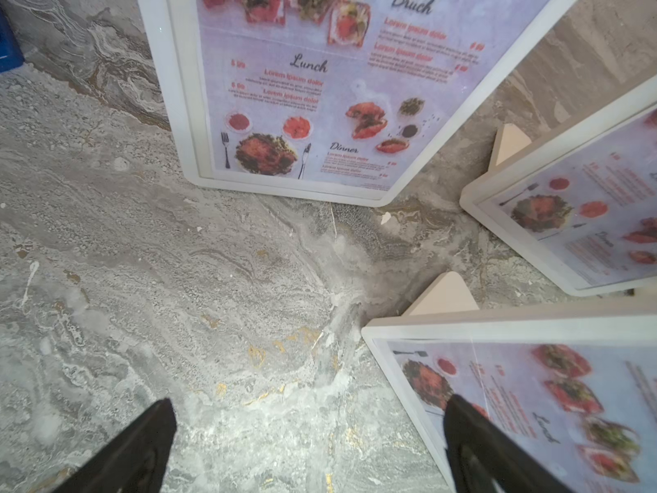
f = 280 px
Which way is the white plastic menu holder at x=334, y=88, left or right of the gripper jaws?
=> In the photo, the white plastic menu holder at x=334, y=88 is found to the right of the gripper.
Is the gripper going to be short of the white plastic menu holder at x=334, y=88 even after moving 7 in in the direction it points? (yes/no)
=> No.
